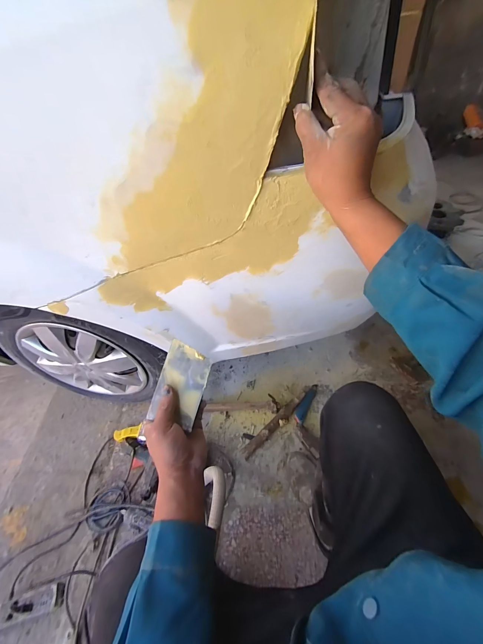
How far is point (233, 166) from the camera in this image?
1.246 feet

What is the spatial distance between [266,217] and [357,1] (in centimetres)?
35.6

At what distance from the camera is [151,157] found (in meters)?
0.371

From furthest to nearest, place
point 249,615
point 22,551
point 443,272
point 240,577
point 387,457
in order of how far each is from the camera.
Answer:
point 22,551
point 240,577
point 387,457
point 249,615
point 443,272

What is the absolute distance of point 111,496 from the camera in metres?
0.876

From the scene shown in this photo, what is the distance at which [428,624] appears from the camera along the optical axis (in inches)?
7.92

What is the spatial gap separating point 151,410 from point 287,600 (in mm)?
329

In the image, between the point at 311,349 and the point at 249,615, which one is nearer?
the point at 249,615

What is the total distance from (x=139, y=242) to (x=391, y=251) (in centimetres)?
37.6

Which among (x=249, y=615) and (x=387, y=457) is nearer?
(x=249, y=615)

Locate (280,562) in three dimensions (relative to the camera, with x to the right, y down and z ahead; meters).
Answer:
(0.104, 0.645, 0.747)

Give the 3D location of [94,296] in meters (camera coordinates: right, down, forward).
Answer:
(-0.292, -0.051, 0.553)

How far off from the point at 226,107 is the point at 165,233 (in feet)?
0.645

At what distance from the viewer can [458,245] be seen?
1.531 metres

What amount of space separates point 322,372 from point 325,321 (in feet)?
1.550

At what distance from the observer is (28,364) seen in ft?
2.985

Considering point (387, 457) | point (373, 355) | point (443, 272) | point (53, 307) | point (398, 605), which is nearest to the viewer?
point (398, 605)

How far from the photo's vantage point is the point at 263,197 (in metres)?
0.414

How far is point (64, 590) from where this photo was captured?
2.431ft

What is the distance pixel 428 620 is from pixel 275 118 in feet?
1.639

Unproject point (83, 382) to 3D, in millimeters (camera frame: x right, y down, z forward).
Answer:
(-538, 206, 945)

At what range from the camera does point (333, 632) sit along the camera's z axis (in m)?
0.237

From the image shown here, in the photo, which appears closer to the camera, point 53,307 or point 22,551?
point 53,307
